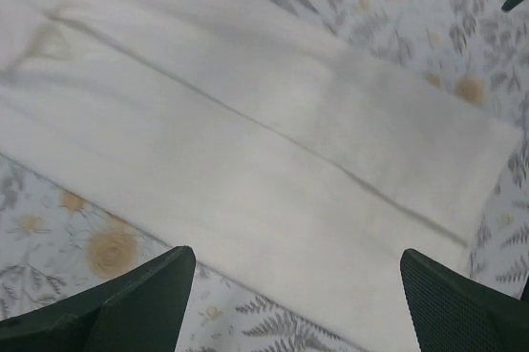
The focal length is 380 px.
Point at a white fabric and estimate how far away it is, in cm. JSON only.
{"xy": [181, 164], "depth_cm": 31.8}
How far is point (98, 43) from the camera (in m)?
0.326
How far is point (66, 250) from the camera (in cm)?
29.7
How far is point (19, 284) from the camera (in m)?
0.289
